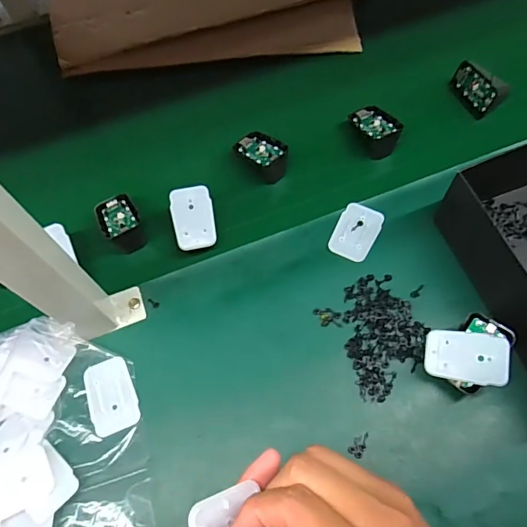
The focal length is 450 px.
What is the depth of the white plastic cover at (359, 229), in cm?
49.8
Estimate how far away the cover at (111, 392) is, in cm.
43.4
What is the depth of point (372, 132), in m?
0.54
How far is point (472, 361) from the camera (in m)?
0.40
